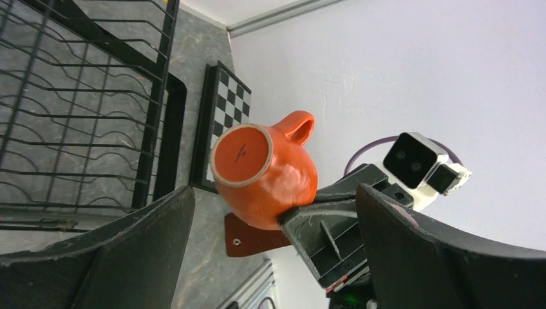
(1) what move in the camera's directions, left/right, up/down and forward/back, gets the orange mug at [262, 165] to where the rack at [91, 118] is?
Solution: Left 26.7 cm, then up 6.0 cm, then forward 26.2 cm.
(2) Is the measured width of the orange mug below 20 cm?
Solution: Yes.
